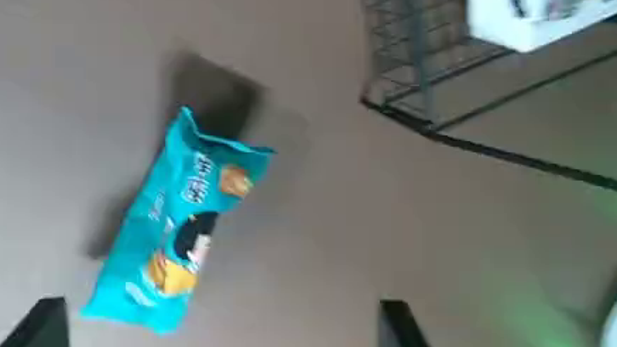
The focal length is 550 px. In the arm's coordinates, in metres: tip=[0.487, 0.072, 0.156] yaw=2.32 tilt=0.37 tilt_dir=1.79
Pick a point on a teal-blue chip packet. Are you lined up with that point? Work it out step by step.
Teal-blue chip packet: at (201, 177)
Going straight down, the gripper lands at: (157, 151)
Gap right in the image ~ 0.017 m
Gap up in the image ~ -0.005 m
Image right, in the arm's axes = (cos(yaw), sin(yaw)) = (cos(2.32), sin(2.32)) = (-0.681, 0.732)
Image up, in the arm's axes = (-sin(yaw), cos(yaw)) = (-0.732, -0.681)
Move = gap right * image right + gap up * image up = 0.017 * (-0.681, 0.732) + (-0.005) * (-0.732, -0.681) = (-0.008, 0.016) m
Target = tip + move = (0.487, 0.072) + (-0.008, 0.016) = (0.479, 0.088) m
Distance to move = sqrt((-0.008)**2 + 0.016**2) = 0.018 m
Lined up (within 0.02 m)? 0.018 < 0.02, so yes
